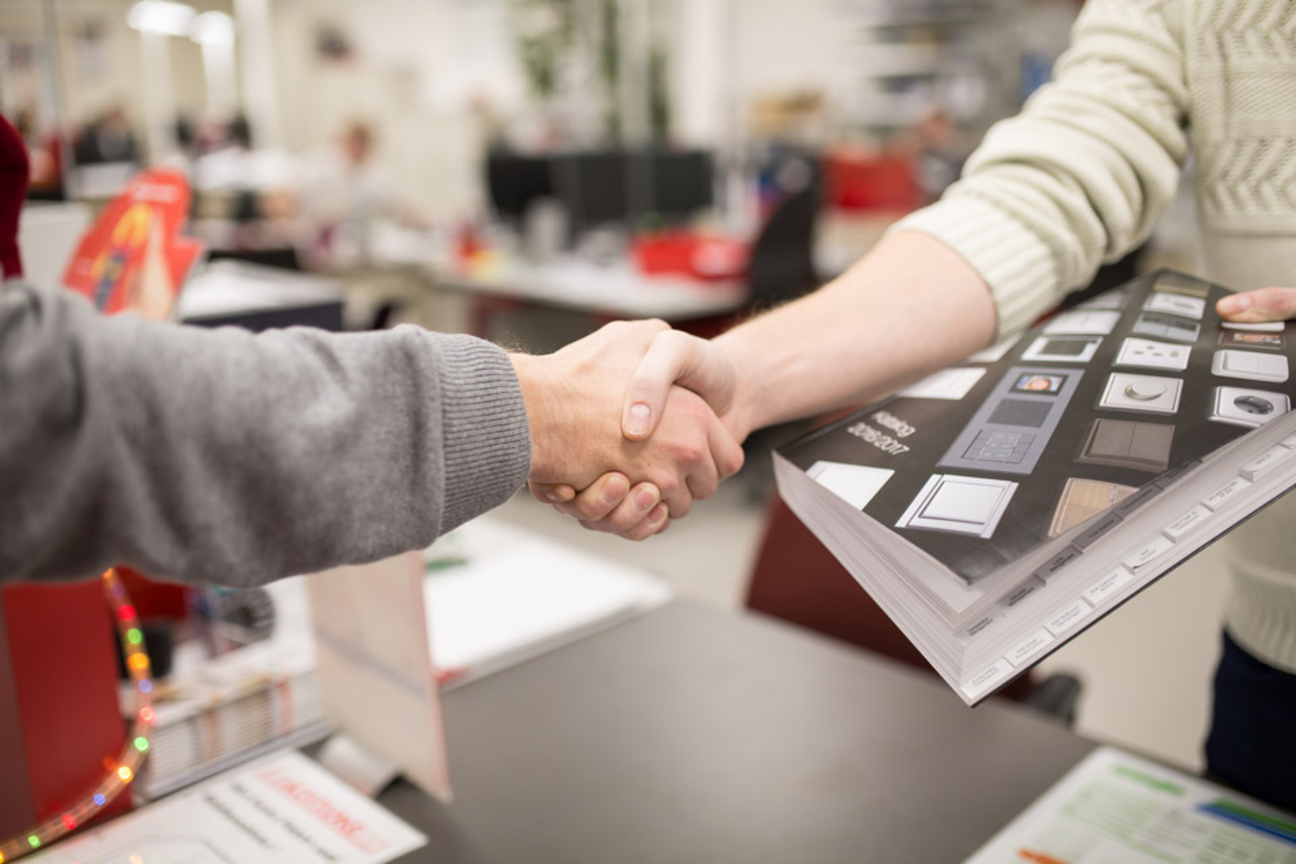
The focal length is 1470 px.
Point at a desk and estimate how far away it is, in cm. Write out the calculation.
Position in the image: (556, 281)
Endpoints: (370, 253), (740, 304)
Size in pixels = sqrt((740 - 370)^2 + (304 - 253)^2) = 373 px
True size ≈ 101.0 cm
Depth = focal length * true size / size in pixels = 1470 * 101.0 / 373 = 398.0 cm
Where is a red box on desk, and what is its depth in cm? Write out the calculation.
Position in the image: (691, 256)
Endpoints: (634, 252), (746, 259)
Size in pixels = sqrt((746 - 634)^2 + (259 - 252)^2) = 112 px
True size ≈ 29.7 cm
Depth = focal length * true size / size in pixels = 1470 * 29.7 / 112 = 389.8 cm
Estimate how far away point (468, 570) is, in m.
1.96
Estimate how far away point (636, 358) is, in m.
1.56
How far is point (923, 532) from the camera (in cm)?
134.6
